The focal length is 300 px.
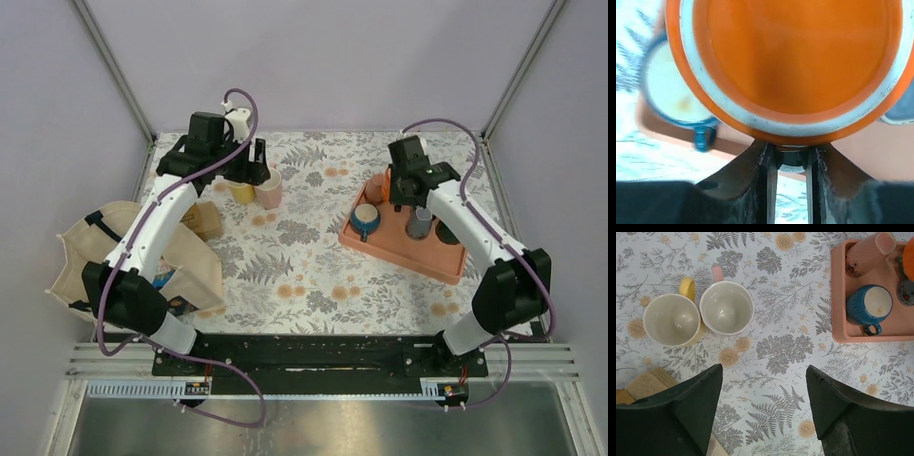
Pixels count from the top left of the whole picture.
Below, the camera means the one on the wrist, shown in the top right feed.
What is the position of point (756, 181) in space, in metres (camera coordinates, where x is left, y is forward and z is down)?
(0.002, 0.081, 0.018)

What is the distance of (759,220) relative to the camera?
72mm

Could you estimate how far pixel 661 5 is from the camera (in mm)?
289

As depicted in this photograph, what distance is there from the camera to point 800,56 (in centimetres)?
9.1

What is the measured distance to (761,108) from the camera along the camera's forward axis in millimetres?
98

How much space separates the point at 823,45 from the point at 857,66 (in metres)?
0.012

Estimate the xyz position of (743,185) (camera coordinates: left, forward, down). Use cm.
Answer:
(0.5, 7.7, 1.8)

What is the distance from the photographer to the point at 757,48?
0.304 feet

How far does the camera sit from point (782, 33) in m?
0.090

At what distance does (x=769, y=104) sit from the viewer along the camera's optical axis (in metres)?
0.097

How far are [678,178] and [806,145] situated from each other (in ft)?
0.871

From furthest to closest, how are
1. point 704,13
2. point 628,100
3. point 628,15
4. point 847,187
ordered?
point 628,100
point 628,15
point 704,13
point 847,187

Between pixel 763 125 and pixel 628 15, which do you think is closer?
pixel 763 125

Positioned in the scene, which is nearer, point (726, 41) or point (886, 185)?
point (886, 185)

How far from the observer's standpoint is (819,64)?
91 millimetres

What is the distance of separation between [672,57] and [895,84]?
0.172 metres

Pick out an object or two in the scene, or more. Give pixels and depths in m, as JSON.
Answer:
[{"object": "blue mug", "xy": [671, 92], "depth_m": 0.228}, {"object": "pink tray", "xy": [907, 150], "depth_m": 0.299}, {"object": "grey upside-down mug", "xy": [912, 95], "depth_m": 0.193}, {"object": "orange mug", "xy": [795, 18], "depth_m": 0.089}]
